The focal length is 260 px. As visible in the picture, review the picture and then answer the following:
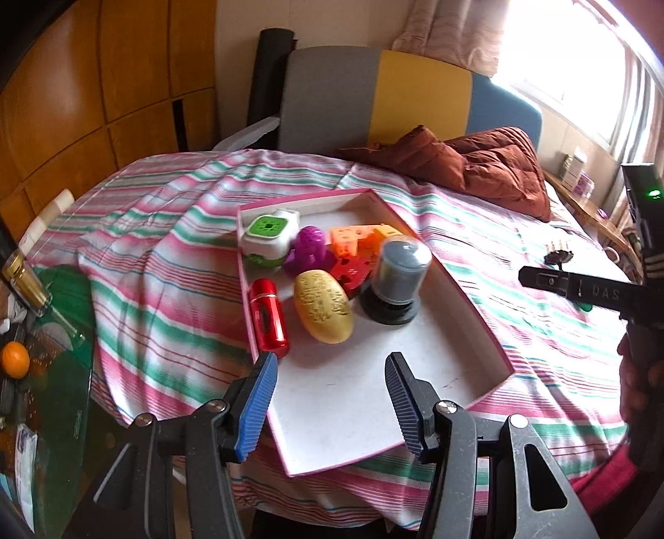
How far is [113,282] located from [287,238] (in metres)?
0.23

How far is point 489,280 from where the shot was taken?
0.913 feet

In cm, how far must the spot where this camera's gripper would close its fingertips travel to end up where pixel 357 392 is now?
6.8

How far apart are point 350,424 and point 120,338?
228mm

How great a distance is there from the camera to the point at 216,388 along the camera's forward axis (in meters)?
0.17

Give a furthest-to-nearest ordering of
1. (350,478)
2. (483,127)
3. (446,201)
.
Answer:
(483,127), (446,201), (350,478)

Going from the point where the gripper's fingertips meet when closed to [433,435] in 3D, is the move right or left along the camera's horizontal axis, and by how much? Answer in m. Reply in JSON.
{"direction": "right", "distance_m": 0.033}

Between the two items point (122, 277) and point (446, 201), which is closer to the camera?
point (122, 277)

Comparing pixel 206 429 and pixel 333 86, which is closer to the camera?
pixel 206 429

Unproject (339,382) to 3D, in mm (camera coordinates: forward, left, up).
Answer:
(185, -7, -70)

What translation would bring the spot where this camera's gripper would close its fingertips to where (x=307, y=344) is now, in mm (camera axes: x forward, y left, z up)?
(74, 18, -10)

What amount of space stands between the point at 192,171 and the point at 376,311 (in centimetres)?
44.9

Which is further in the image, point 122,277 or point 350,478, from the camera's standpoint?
point 122,277

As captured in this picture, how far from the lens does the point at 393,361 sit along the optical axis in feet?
0.34

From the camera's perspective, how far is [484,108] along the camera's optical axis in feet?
2.20

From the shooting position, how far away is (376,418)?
16.7cm

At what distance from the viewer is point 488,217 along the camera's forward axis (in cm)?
39.7

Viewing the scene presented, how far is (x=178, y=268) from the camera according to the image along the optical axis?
0.858 ft

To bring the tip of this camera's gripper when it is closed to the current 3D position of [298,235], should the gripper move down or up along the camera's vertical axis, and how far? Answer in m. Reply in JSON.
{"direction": "up", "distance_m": 0.087}

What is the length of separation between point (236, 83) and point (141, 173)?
3.005 ft

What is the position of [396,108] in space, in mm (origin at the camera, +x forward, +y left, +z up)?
(768, -253, 690)

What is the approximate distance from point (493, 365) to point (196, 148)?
4.584ft

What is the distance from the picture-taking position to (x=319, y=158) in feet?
1.58

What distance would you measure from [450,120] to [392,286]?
0.94m

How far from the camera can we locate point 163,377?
17.3 cm

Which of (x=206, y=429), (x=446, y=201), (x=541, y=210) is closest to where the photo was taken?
(x=206, y=429)

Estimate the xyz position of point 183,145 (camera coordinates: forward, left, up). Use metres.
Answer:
(0.926, 0.699, 0.691)
